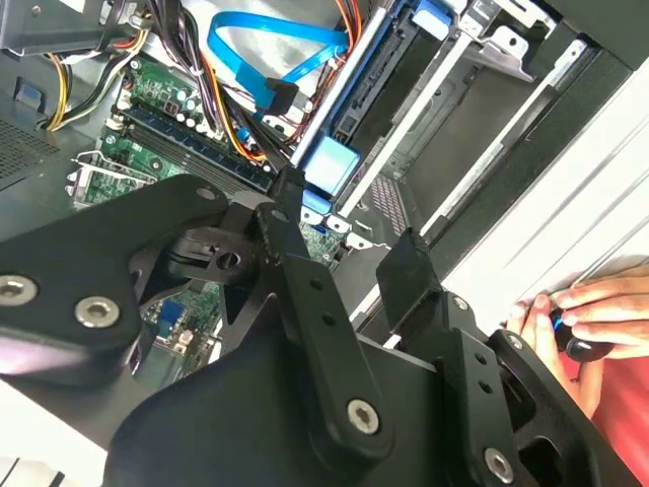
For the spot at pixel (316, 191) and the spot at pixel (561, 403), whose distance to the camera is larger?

Looks like the spot at pixel (316, 191).

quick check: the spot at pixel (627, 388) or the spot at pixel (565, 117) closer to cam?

It's the spot at pixel (565, 117).

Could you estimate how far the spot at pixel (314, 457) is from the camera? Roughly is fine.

About 63 mm.

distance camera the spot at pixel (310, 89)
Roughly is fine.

340 mm.

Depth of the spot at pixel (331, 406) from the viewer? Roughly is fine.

It's about 64 mm away.

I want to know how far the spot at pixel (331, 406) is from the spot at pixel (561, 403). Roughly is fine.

Close to 69 mm.

